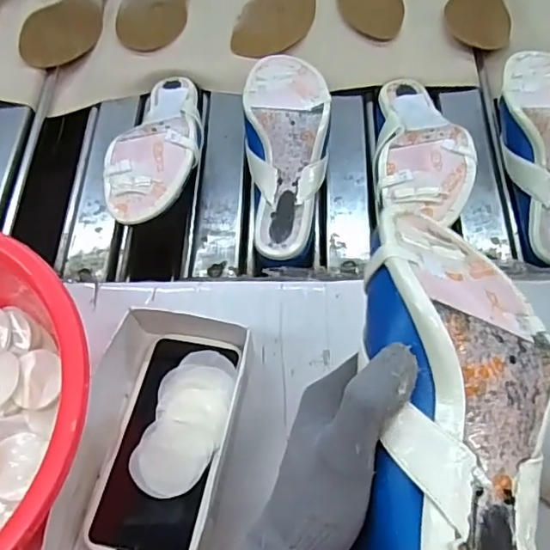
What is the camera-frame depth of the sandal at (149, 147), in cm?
57.9
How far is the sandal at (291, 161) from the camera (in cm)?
56.4
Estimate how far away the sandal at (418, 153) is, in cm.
56.0
